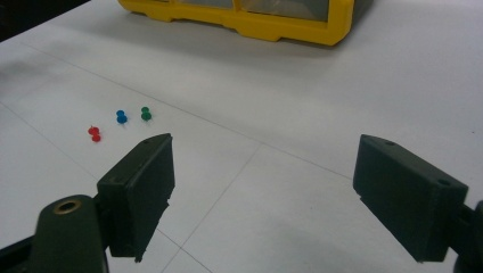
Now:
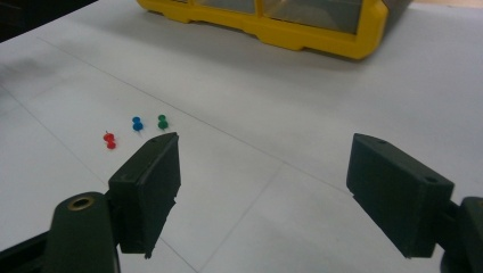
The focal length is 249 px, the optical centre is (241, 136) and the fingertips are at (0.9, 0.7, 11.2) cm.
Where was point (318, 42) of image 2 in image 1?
[293, 31]
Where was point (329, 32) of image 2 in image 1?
[304, 21]
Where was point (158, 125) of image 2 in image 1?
[142, 117]
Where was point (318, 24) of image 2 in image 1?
[294, 14]
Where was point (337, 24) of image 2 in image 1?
[313, 13]
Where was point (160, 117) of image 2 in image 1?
[143, 109]
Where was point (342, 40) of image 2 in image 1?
[315, 28]
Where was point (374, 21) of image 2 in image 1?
[342, 7]
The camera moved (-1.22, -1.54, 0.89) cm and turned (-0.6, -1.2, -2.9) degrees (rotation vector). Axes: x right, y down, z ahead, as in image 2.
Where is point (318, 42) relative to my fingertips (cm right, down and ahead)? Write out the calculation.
Same point in image 1: (293, 31)
Lens distortion: small
Without the rotation = (293, 31) rotated by (0.6, 1.2, 2.9) degrees = (304, 30)
Parallax in x = 304 − 318 = -14 px
Pixels from centre = 304 − 241 = 63 px
Depth = (focal length × move right − pixels from centre × move ahead) ÷ parallax = (249 × (-1.22) − 63 × 0.89) ÷ (-14) = (-303.78 − 56.07) ÷ (-14) = -359.85 ÷ (-14) = 25.7 cm
Right of the camera ≈ 8.1 cm
Down from the camera ≈ -9.8 cm
From the fingertips = (right, down, depth) − fingertips = (8.1, -9.8, 25.7) − (0.9, 0.7, 11.2) = (7.2, -10.5, 14.5) cm
Between the fingers? no
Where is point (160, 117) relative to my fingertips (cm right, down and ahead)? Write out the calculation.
Same point in image 1: (143, 109)
Lens distortion: small
Without the rotation = (143, 109) rotated by (0.6, 1.2, 2.9) degrees = (150, 102)
Parallax in y = 102 − 117 = -15 px
Pixels from centre = 102 − 136 = -34 px
Depth = (focal length × move down − pixels from centre × move ahead) ÷ parallax = (249 × (-1.54) − (-34) × 0.89) ÷ (-15) = (-383.46 − (-30.26)) ÷ (-15) = -353.2 ÷ (-15) = 23.5 cm
Right of the camera = (x − centre x) × depth ÷ focal length = (160 − 241) × 23.5 ÷ 249 = -7.6 cm
Down from the camera = (y − centre y) × depth ÷ focal length = (117 − 136) × 23.5 ÷ 249 = -1.8 cm
From the fingertips = (right, down, depth) − fingertips = (-7.6, -1.8, 23.5) − (0.9, 0.7, 11.2) = (-8.5, -2.5, 12.3) cm
Between the fingers? no
